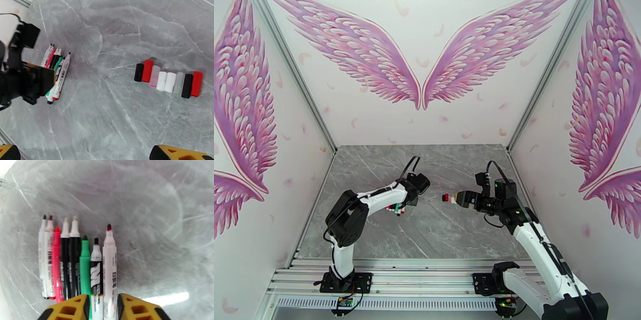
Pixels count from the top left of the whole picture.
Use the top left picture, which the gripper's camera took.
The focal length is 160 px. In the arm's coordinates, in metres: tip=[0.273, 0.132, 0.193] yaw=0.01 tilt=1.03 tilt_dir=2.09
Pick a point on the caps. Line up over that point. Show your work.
Caps: at (168, 81)
Going straight down, the gripper lands at: (156, 139)
Gap right in the picture ≈ 0.035 m
Gap up in the picture ≈ 0.090 m
Picture right, in the arm's axes = (cos(yaw), sin(yaw)) = (cos(0.01), sin(0.01)) = (1.000, 0.010)
Picture up, in the arm's axes = (-sin(yaw), cos(yaw)) = (-0.010, 1.000)
Move = gap right × picture right + gap up × picture up = 0.035 × (1.000, 0.010) + 0.090 × (-0.010, 1.000) = (0.034, 0.090) m
New position = tip + move = (0.273, 0.132) + (0.034, 0.090) = (0.307, 0.222) m
Distance to move = √(0.034² + 0.090²) = 0.096 m
Lined up before the move (within 0.02 m)? 0.096 ≥ 0.02, so no
